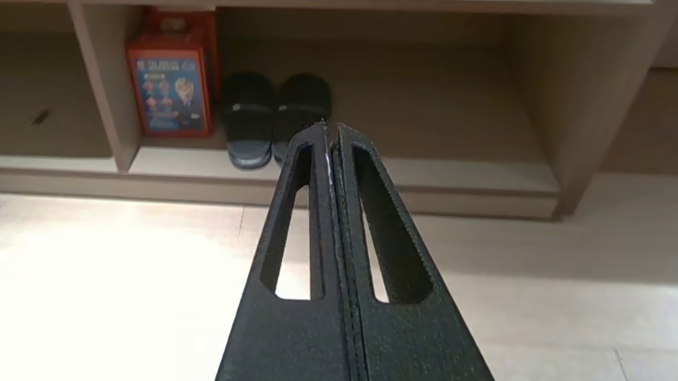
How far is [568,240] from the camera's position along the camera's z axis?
3.251 feet

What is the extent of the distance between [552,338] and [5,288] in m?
0.879

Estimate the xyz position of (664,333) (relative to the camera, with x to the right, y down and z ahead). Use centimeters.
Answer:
(49.8, 21.9, 87.2)

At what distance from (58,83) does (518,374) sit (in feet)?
3.460

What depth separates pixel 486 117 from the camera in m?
1.106

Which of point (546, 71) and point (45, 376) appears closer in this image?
point (45, 376)

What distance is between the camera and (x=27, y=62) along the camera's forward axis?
45.03 inches

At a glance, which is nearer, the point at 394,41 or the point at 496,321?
the point at 496,321

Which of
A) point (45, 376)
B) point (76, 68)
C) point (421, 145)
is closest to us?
point (45, 376)

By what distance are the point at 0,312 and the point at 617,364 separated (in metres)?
0.951

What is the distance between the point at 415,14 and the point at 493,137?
0.377 m

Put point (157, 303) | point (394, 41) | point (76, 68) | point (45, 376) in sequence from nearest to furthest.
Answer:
point (45, 376), point (157, 303), point (76, 68), point (394, 41)

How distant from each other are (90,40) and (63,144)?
0.315 meters

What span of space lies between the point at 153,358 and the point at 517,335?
21.83 inches

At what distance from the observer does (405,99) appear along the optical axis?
1136 millimetres

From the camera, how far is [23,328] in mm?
780

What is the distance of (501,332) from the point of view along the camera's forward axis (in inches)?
33.53

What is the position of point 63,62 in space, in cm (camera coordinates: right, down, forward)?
(-64.4, -30.1, 115.4)

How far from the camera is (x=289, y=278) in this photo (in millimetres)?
858

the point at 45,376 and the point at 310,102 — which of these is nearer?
the point at 45,376

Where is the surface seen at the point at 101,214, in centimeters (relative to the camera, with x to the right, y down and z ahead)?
(-44.6, 4.4, 95.1)

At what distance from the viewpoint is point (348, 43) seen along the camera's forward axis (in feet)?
4.179

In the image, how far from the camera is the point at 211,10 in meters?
0.957
